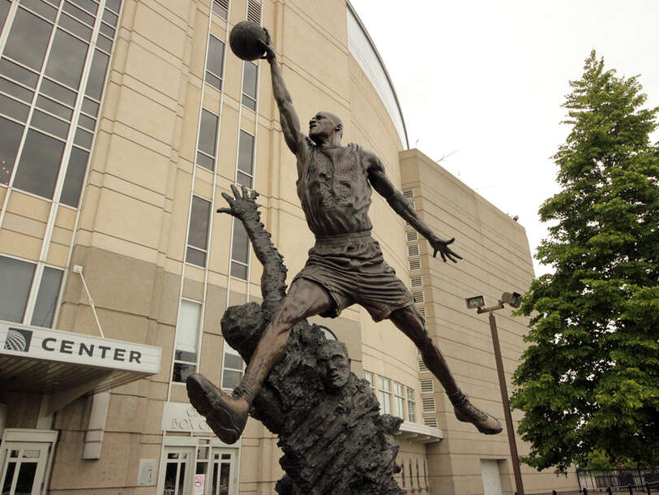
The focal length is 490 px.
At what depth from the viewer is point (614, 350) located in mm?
11729

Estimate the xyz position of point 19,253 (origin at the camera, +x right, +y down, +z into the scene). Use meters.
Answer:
(-6.84, 0.13, 10.74)

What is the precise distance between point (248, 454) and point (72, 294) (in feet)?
22.0

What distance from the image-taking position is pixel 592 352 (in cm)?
1222

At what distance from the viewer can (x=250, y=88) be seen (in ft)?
60.4

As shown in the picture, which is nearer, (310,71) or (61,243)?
(61,243)

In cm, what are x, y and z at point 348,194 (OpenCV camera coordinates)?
(16, -44, 403)

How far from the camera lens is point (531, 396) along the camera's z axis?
12.4 m

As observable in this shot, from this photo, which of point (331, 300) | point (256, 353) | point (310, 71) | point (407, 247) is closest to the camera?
point (256, 353)

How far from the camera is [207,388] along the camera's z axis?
8.45 ft

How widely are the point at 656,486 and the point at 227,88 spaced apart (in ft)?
82.2

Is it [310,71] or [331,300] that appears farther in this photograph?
[310,71]

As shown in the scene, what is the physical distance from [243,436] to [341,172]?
39.2 ft

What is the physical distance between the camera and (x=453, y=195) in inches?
1399

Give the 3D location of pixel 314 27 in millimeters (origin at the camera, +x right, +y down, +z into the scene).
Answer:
(-715, -10233, 22610)

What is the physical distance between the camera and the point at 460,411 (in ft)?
14.2

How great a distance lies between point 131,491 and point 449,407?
20968 mm

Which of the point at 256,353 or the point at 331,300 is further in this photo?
the point at 331,300

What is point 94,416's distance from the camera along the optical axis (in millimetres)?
10700

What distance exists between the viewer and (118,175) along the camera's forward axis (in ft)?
41.8

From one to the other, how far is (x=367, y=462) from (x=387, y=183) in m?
2.38

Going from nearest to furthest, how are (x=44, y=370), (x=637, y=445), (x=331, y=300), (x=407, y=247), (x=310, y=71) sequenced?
(x=331, y=300) < (x=44, y=370) < (x=637, y=445) < (x=310, y=71) < (x=407, y=247)

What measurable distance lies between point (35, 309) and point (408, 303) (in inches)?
386
